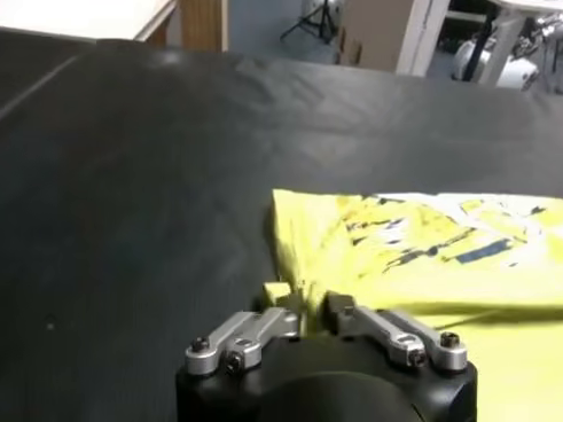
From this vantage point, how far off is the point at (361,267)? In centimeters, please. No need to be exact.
About 27 cm
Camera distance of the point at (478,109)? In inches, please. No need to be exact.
About 20 in
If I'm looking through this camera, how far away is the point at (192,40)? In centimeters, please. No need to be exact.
About 107 cm
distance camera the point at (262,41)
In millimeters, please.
About 2995 mm
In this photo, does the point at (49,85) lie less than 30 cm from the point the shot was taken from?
No
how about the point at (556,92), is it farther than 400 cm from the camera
No
